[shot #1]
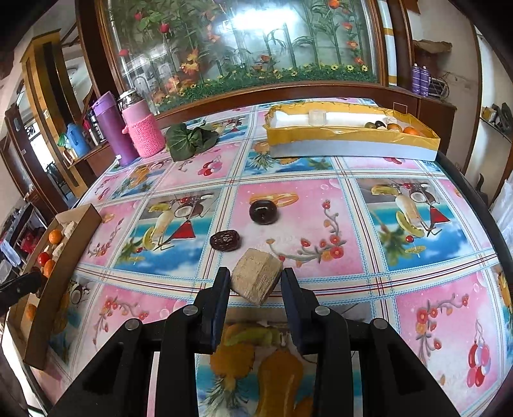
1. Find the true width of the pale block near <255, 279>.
3 cm
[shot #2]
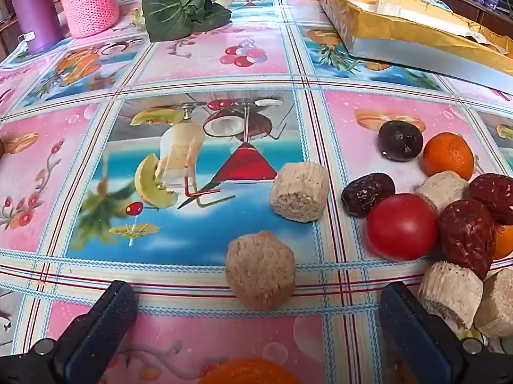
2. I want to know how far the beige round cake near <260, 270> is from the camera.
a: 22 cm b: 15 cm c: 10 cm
c
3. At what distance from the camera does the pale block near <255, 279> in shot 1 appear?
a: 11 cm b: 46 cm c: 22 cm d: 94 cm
a
